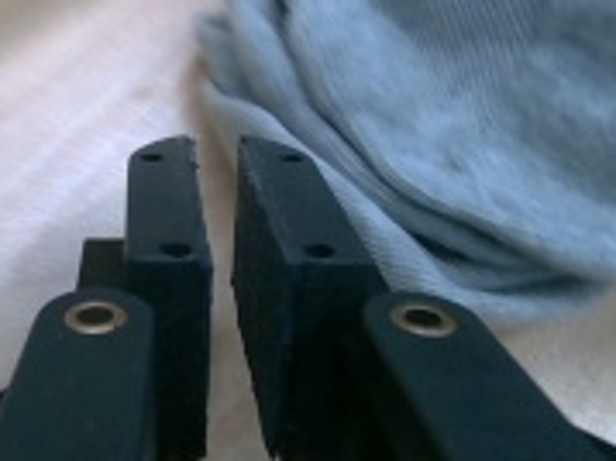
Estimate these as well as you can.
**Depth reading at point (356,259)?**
0.073 m.

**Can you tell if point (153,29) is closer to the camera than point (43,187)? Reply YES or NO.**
NO.

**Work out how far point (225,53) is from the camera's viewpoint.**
0.128 m.

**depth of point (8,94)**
0.124 m.

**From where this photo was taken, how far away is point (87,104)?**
0.128 m.

